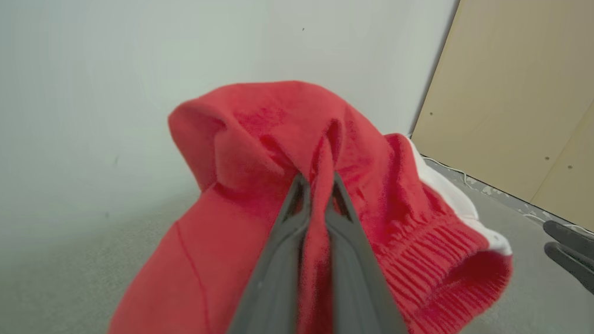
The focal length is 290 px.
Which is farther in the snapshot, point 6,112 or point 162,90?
point 162,90

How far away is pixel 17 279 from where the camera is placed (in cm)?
24.6

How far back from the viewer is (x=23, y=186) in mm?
361

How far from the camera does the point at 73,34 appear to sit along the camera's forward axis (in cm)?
33.1

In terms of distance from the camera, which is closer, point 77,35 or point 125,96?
point 77,35

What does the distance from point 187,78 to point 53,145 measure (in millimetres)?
203

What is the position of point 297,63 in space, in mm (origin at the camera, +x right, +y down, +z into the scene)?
(1, -220, 594)

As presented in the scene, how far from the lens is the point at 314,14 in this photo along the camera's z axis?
54.9cm

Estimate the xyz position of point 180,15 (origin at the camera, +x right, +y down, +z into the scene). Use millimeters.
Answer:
(-173, -224, 412)

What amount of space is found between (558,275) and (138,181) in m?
0.670

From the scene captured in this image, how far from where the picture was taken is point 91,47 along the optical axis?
0.351m

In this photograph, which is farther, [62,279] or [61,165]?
[61,165]

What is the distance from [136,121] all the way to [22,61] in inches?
5.95

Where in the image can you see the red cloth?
(259, 239)

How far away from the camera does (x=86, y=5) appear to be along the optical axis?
327mm

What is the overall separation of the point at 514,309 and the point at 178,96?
0.554 meters

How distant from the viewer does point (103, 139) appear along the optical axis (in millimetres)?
413

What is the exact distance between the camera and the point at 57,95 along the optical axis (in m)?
0.348
